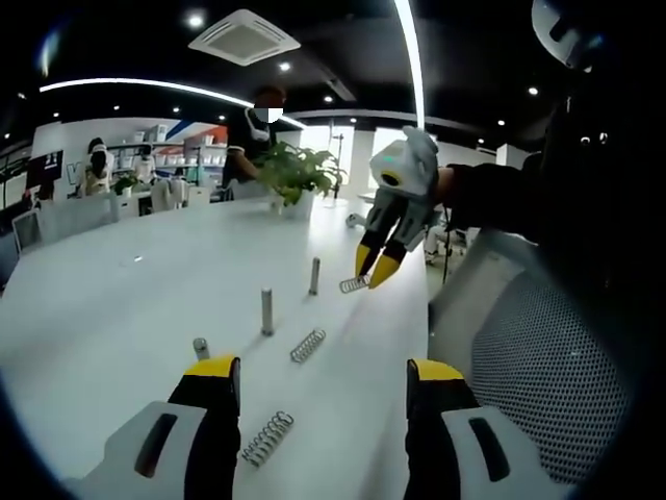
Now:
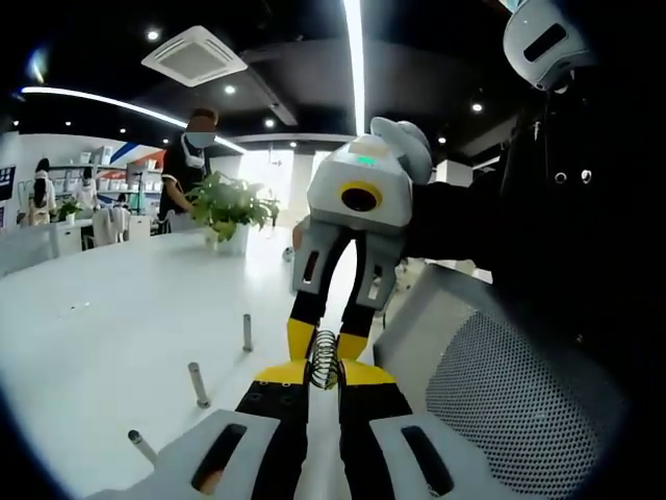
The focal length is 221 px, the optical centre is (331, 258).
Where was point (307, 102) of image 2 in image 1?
[365, 79]
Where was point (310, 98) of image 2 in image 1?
[368, 75]
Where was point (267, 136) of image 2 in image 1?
[327, 112]
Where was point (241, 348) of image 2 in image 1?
[307, 290]
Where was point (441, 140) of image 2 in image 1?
[500, 122]
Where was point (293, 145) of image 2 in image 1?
[354, 121]
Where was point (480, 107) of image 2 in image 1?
[535, 91]
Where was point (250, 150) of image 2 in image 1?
[310, 125]
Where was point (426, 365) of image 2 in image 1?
[474, 317]
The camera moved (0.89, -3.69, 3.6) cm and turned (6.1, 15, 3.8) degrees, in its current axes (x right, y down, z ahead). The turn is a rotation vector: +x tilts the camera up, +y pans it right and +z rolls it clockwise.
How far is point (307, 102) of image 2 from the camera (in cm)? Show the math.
Match in image 1: (365, 79)
Lens distortion: too large to triangulate
Depth ≈ 330.8 cm
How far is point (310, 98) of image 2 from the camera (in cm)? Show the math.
Match in image 1: (368, 75)
Lens distortion: too large to triangulate
Depth ≈ 316.0 cm
